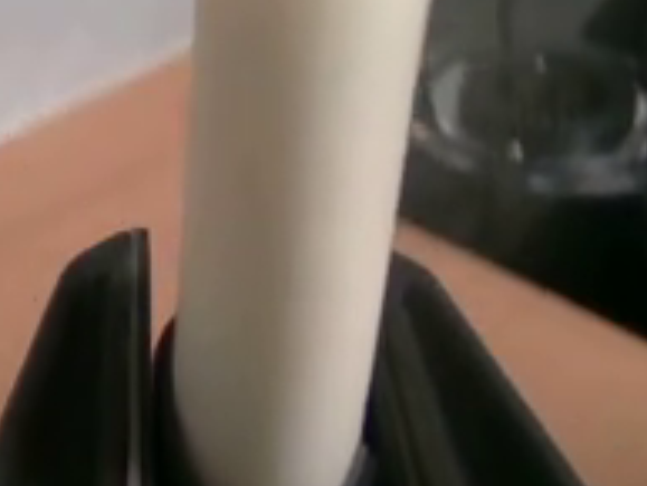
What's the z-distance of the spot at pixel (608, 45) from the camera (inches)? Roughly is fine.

33 in

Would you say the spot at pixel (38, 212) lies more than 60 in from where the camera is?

nope

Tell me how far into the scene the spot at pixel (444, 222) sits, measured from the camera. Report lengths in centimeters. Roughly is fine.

68 cm

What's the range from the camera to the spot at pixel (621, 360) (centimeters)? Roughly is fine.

59 cm

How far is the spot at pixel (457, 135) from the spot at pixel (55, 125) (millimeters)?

274 mm

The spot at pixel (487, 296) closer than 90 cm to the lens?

yep

